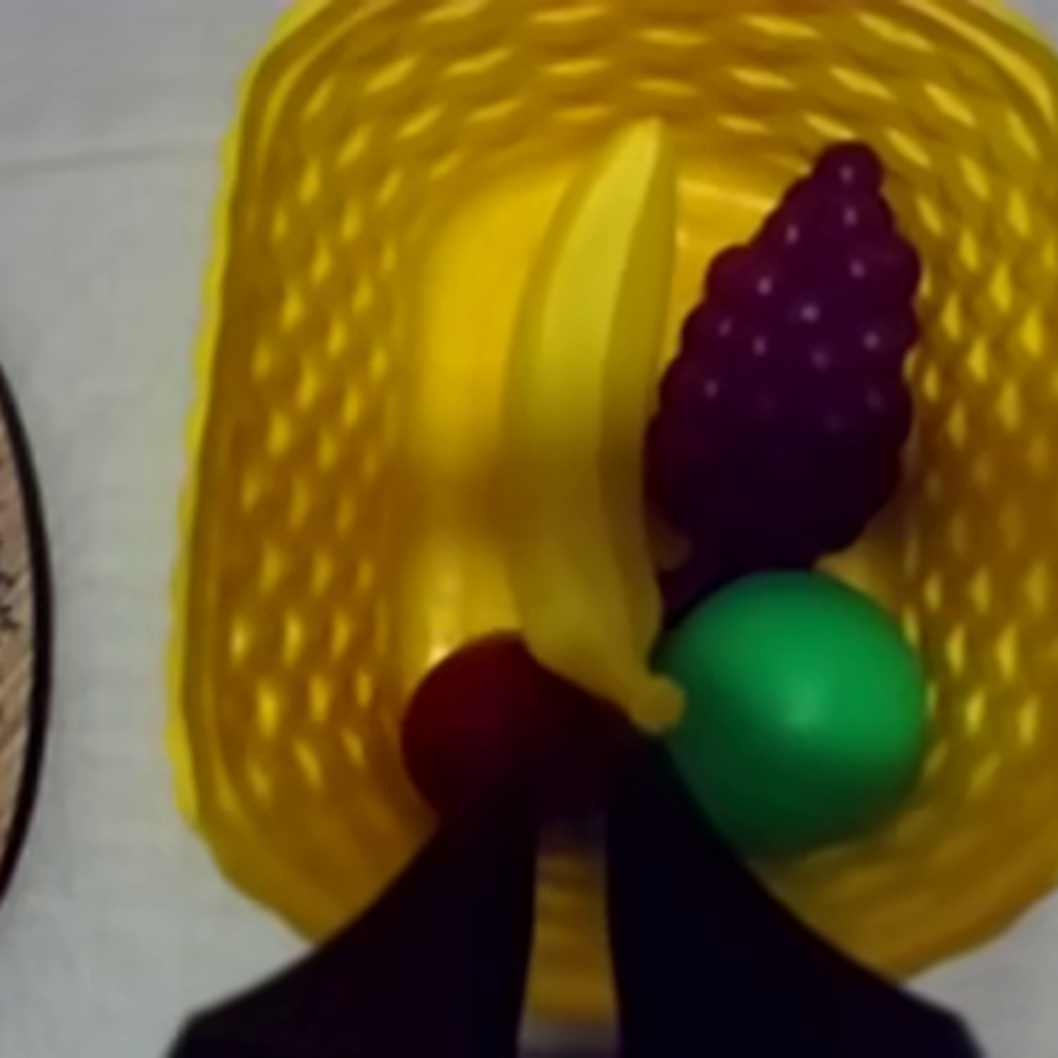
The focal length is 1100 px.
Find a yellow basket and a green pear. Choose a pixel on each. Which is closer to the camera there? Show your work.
Yellow basket: at (243, 423), depth ≈ 21.4 cm
Green pear: at (792, 704), depth ≈ 23.6 cm
Compare the depths: 21.4 < 23.6
Answer: yellow basket
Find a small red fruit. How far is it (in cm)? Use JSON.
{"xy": [479, 718], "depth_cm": 25.9}
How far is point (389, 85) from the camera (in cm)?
24.0
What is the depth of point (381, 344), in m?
0.280
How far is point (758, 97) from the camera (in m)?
0.272
